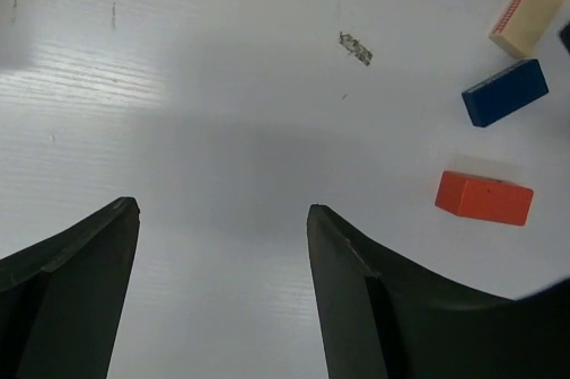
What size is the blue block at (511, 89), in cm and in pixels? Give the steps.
Real size ≈ 6.3 cm
Opposite edges: (468, 112), (542, 73)
Size in pixels = sqrt((542 - 468)^2 + (112 - 73)^2) = 84 px
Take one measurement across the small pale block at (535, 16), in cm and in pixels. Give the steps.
Real size ≈ 3.4 cm
Opposite edges: (511, 1), (549, 25)
Size in pixels = sqrt((549 - 511)^2 + (25 - 1)^2) = 45 px
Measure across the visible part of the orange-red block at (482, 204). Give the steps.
Real size ≈ 3.1 cm
Opposite edges: (480, 219), (488, 179)
Size in pixels = sqrt((488 - 480)^2 + (219 - 179)^2) = 41 px
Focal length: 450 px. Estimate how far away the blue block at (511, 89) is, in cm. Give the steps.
Depth = focal length * real size / size in pixels = 450 * 6.3 / 84 = 33.8 cm
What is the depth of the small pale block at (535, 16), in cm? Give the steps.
Depth = focal length * real size / size in pixels = 450 * 3.4 / 45 = 34.0 cm
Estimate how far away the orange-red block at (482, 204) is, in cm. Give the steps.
Depth = focal length * real size / size in pixels = 450 * 3.1 / 41 = 34.0 cm
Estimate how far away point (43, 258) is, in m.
0.093
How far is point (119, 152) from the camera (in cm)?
31.7
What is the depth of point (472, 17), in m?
0.337
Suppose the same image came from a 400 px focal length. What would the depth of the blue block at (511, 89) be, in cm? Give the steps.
Depth = focal length * real size / size in pixels = 400 * 6.3 / 84 = 30.0 cm
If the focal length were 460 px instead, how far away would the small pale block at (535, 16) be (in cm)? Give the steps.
Depth = focal length * real size / size in pixels = 460 * 3.4 / 45 = 34.8 cm
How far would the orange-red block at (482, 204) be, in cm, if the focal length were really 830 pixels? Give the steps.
Depth = focal length * real size / size in pixels = 830 * 3.1 / 41 = 62.8 cm
